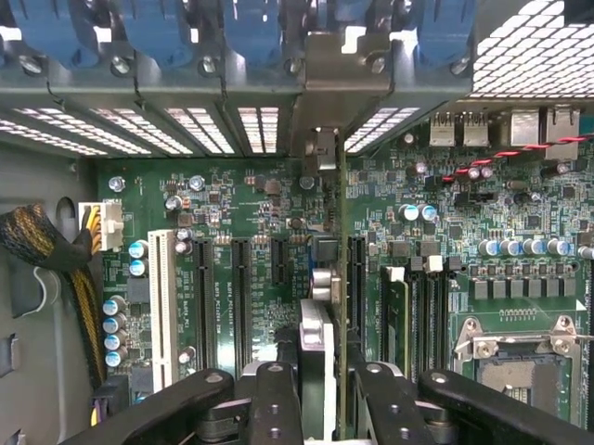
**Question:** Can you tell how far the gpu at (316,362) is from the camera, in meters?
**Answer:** Depth: 0.12 m.

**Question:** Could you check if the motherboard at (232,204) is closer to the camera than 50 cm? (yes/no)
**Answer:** yes

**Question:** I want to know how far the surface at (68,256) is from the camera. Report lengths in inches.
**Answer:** About 5 in.

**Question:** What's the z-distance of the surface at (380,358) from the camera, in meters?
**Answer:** The camera is 0.20 m from the surface at (380,358).

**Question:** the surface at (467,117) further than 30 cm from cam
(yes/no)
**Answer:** no

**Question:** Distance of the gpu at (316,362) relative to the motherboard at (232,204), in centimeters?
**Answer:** 10 cm

